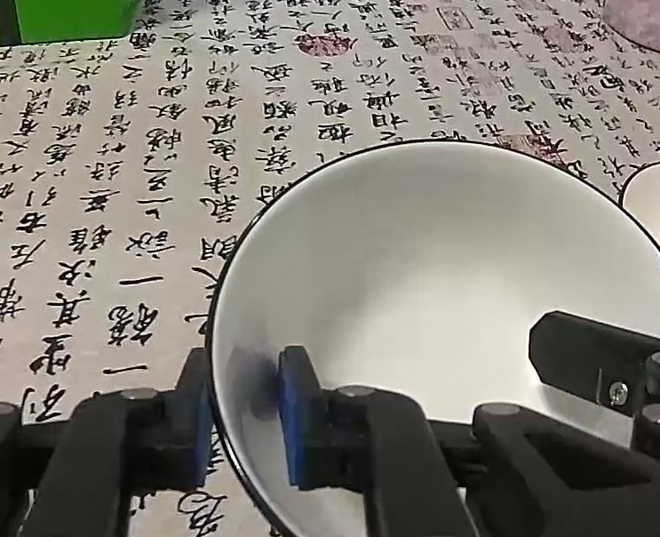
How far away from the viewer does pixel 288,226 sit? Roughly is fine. Approx. 161 millimeters
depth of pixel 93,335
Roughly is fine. Approx. 286 millimeters
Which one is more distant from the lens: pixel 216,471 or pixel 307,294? Pixel 216,471
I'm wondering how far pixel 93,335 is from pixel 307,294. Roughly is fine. Approx. 158 millimeters
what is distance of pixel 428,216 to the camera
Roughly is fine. Approx. 178 millimeters
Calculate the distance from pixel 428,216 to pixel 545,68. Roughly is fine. Approx. 378 millimeters
